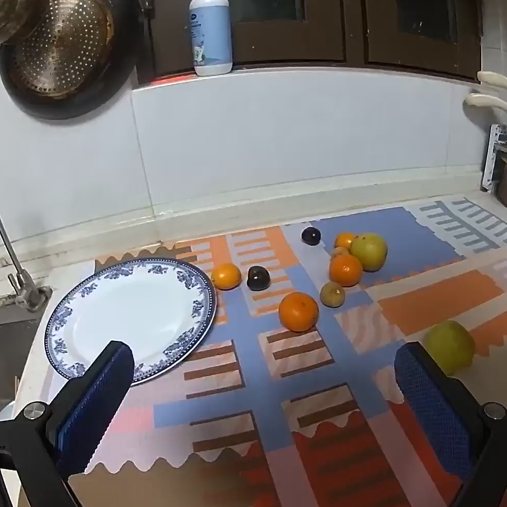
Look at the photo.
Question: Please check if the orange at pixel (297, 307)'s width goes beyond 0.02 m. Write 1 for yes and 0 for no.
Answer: 1

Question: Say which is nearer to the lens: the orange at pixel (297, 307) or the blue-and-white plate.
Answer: the orange

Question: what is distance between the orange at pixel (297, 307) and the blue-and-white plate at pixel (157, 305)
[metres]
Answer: around 0.171 m

